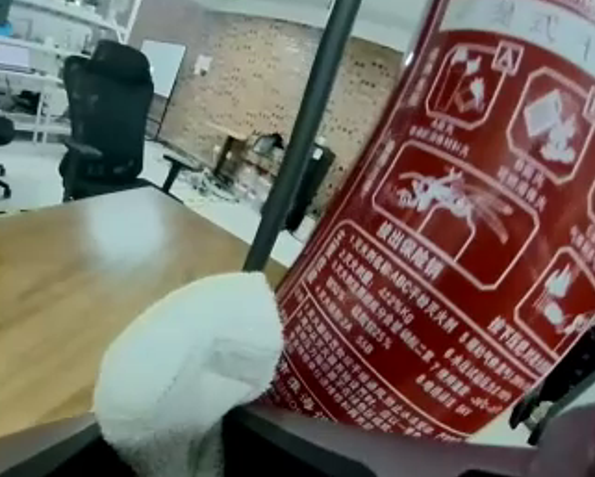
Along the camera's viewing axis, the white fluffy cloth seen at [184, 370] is 2.4 in out.
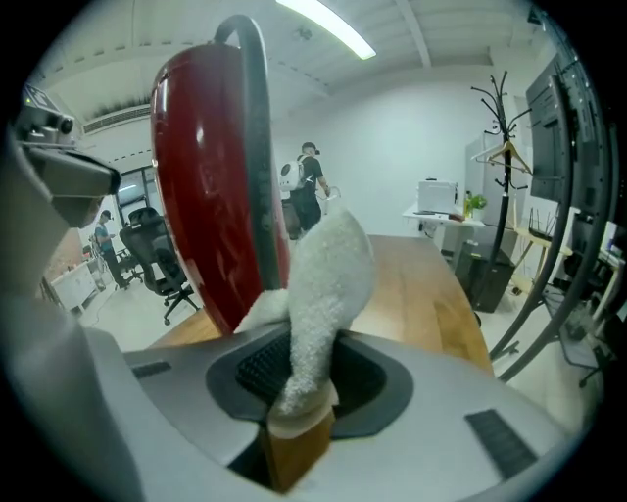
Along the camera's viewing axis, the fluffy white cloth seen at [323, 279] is 3.1 in out.
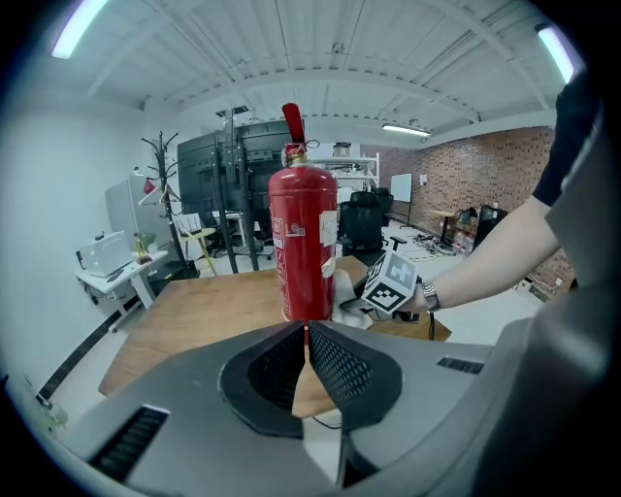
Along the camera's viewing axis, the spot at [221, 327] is 14.7 in out.
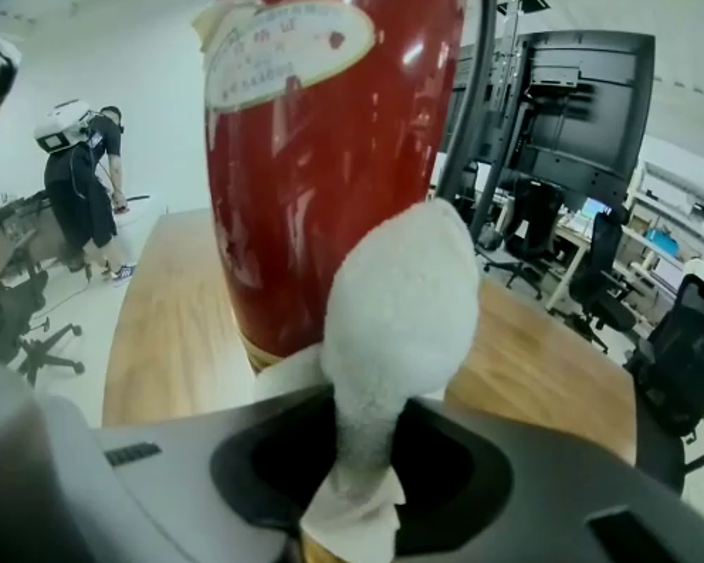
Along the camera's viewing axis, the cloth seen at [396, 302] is 2.9 in out.
